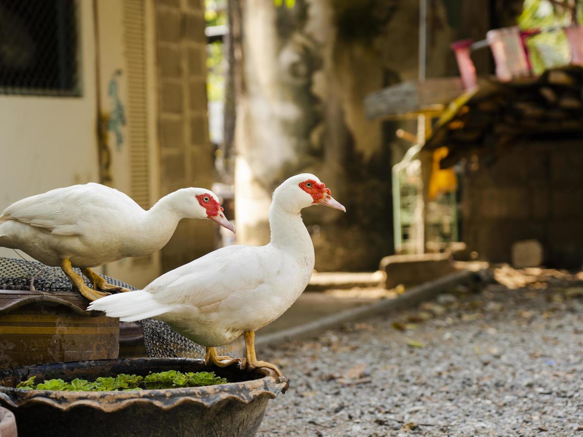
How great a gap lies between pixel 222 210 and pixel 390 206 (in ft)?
27.9

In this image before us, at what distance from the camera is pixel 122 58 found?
22.9ft

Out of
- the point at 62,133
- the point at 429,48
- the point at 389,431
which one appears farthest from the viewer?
the point at 429,48

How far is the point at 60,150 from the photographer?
640cm

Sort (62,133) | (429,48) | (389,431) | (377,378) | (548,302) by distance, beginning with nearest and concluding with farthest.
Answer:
(389,431), (377,378), (62,133), (548,302), (429,48)

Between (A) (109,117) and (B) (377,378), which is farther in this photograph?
(A) (109,117)

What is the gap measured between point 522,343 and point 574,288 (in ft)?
8.10

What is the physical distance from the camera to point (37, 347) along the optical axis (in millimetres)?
3059

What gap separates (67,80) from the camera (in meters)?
6.61

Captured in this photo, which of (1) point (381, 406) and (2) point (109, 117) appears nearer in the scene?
(1) point (381, 406)

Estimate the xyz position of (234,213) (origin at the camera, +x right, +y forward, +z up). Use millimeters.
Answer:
(-1116, 14483, 92)

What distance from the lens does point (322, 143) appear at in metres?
11.3

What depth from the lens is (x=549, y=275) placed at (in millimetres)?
9972

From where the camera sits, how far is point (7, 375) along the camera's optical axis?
2.83 metres

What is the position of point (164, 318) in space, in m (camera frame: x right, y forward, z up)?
(-0.51, 2.92, -0.40)

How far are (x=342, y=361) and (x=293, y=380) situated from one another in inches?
26.1

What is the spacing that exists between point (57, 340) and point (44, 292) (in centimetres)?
21

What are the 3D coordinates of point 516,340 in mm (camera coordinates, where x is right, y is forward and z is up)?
(1880, 6130, -1020)

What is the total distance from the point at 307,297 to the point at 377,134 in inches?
125

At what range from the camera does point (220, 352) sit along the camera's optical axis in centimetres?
428

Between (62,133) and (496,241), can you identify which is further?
(496,241)

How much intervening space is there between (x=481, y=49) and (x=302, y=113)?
2996mm

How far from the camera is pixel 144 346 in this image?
394 cm
